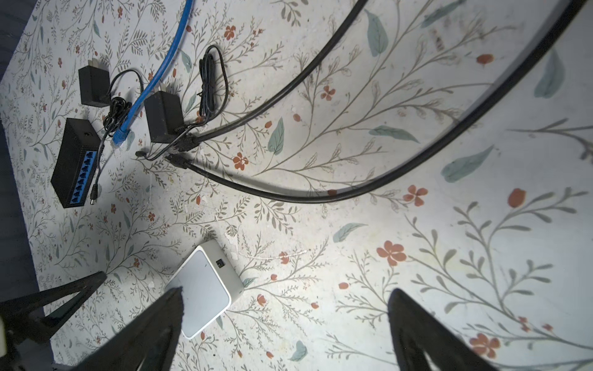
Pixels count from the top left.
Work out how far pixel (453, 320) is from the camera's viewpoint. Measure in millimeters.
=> 149 millimeters.
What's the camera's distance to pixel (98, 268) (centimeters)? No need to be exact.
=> 39 centimeters.
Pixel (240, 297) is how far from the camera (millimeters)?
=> 240 millimeters.
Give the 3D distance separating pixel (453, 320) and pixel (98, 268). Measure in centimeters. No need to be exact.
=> 53 centimeters.
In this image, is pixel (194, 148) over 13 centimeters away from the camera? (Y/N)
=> Y.
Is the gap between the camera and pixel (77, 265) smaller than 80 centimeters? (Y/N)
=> Y.
